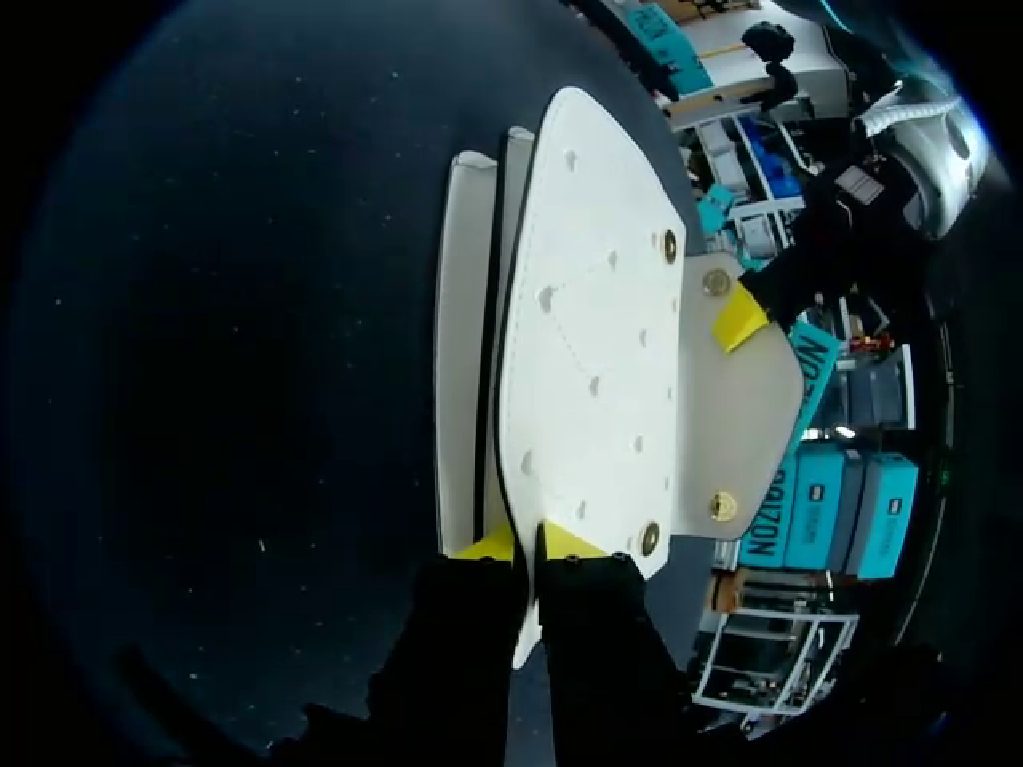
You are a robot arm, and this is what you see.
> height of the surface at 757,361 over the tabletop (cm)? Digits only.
8.3
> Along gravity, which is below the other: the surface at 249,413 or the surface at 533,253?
surface at 249,413
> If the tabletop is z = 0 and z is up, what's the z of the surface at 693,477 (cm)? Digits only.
4.2
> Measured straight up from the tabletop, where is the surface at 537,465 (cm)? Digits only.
3.0
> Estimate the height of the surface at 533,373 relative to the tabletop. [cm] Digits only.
3.3
